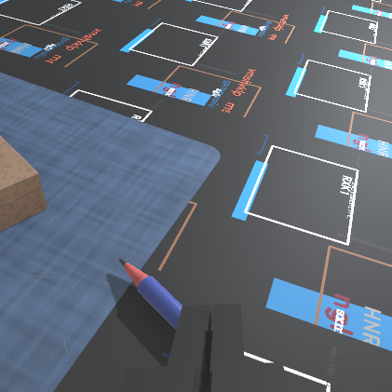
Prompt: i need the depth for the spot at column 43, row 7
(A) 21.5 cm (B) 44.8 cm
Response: B

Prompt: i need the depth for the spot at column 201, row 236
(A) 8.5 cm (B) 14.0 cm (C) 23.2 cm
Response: C

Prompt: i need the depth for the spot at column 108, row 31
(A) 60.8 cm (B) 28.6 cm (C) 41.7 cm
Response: C

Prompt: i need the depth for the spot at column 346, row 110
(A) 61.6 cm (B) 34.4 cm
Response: B

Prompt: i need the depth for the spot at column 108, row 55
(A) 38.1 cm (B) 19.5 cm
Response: A

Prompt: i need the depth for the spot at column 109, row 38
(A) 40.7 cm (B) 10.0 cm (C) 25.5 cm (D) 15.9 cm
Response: A

